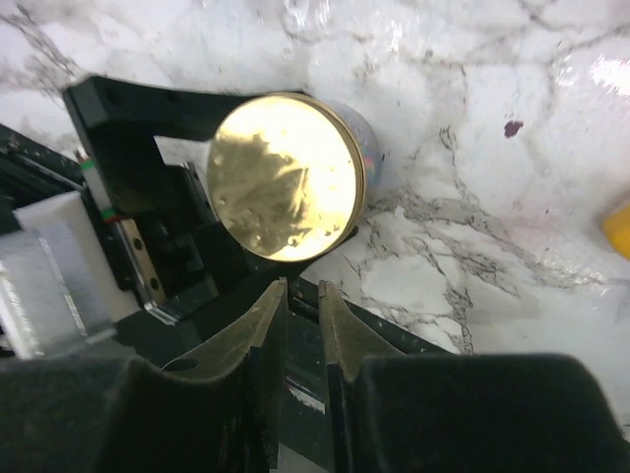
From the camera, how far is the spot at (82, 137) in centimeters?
Roughly 16.5 cm
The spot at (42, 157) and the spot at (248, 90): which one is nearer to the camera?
The spot at (248, 90)
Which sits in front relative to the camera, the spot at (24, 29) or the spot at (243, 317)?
The spot at (243, 317)
